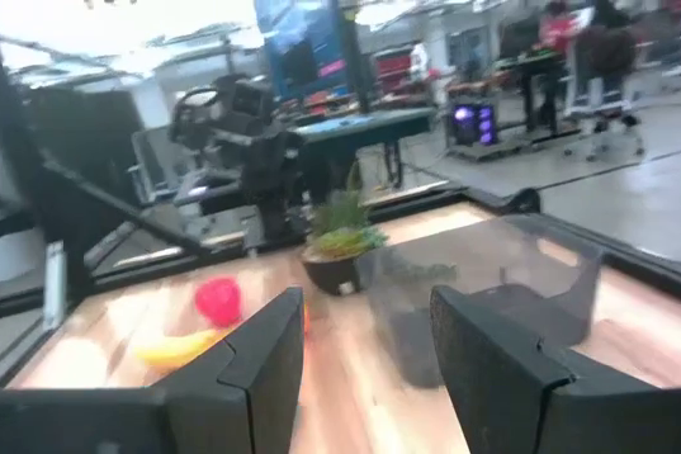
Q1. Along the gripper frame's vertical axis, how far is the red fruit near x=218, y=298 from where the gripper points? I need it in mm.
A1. 197mm down

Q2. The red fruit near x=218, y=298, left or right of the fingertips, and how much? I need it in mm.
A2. 145mm left

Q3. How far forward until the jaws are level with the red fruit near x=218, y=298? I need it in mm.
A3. 343mm

